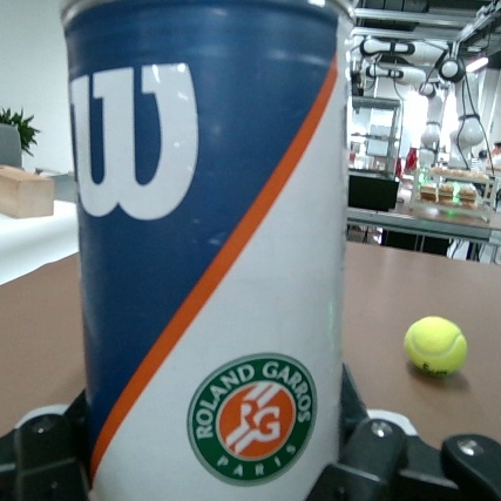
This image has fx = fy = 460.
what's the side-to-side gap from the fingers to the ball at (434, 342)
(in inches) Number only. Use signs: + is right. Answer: +8.5
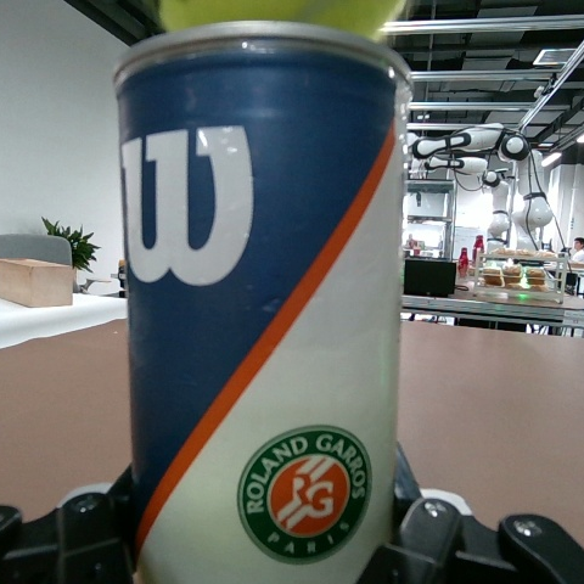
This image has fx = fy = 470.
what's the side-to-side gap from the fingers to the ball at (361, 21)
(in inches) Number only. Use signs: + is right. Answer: +0.9
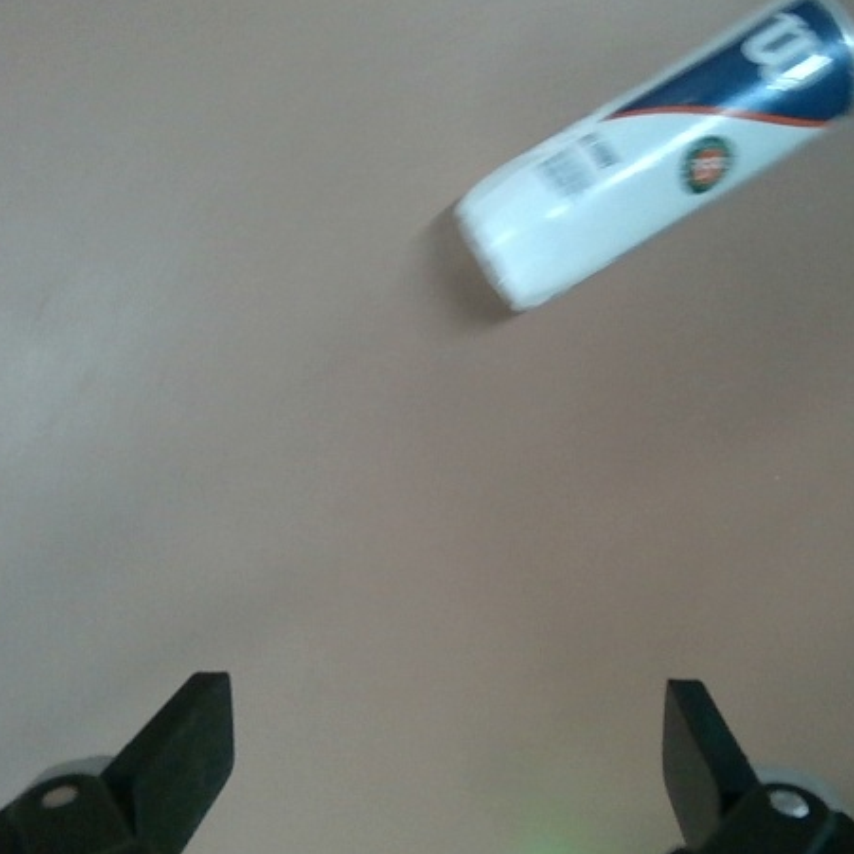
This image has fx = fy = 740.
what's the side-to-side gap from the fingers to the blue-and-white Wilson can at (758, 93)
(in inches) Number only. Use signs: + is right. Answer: +5.6
